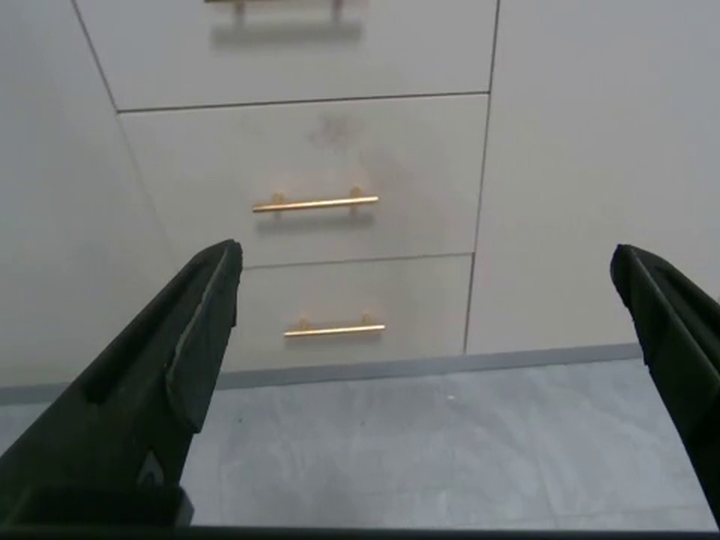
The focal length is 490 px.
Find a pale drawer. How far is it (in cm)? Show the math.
Position in the image: (191, 54)
Edges: (98, 54), (491, 54)
Size in pixels = 491 - 98 = 393 px
True size ≈ 40.7 cm
Distance = focal length × true size / size in pixels = 490 × 40.7 / 393 = 50.7 cm
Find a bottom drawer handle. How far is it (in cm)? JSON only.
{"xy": [300, 330], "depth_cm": 78.8}
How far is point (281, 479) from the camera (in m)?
0.749
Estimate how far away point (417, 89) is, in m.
0.545
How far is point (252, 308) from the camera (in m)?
0.746
